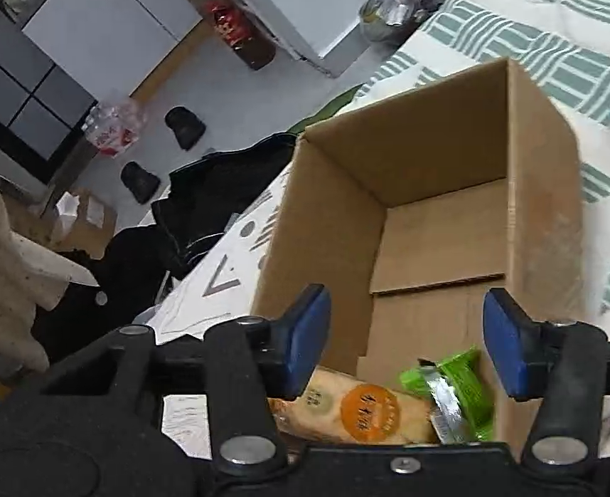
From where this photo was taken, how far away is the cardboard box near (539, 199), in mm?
213
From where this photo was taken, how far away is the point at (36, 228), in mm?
1851
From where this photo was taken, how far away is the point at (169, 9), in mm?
2334
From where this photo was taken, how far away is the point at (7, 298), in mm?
997
